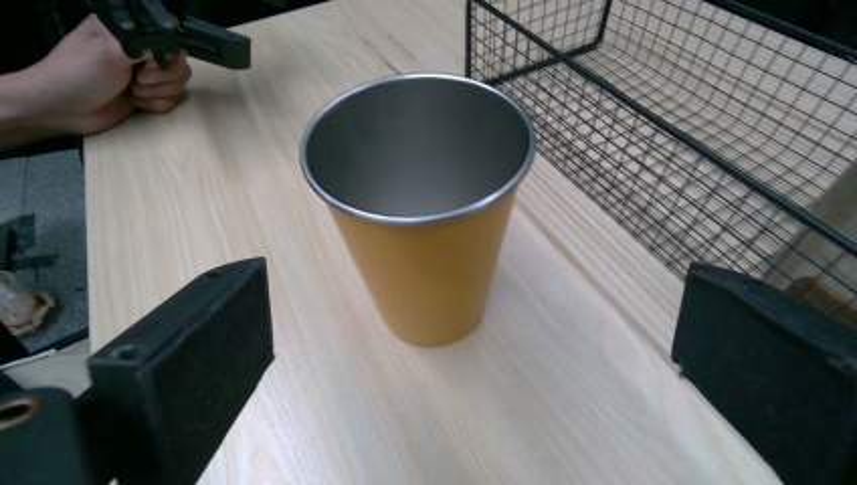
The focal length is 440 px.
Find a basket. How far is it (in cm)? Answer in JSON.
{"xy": [688, 100], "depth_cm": 34.8}
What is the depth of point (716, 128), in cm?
32.7
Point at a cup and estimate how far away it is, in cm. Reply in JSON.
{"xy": [417, 146], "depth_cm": 20.5}
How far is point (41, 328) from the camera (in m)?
0.986
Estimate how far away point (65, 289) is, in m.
1.054
